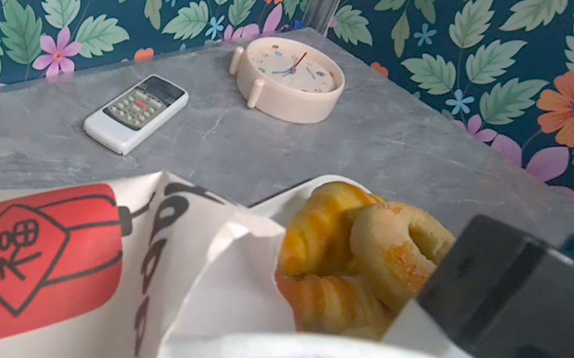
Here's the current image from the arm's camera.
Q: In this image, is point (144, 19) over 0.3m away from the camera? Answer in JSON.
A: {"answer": true}
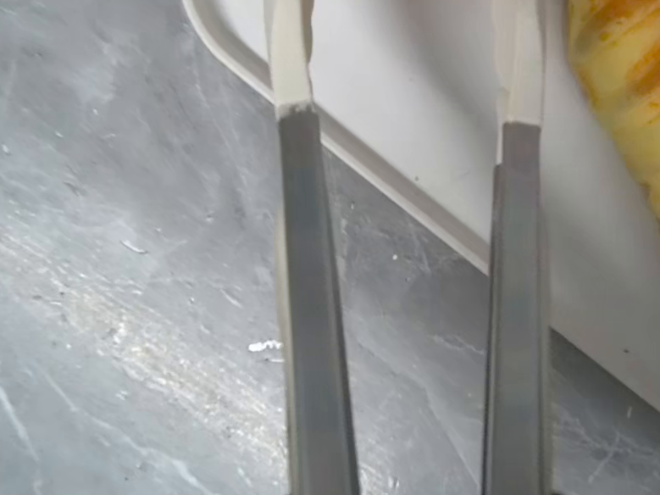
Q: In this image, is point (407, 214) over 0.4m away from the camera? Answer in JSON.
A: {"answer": false}
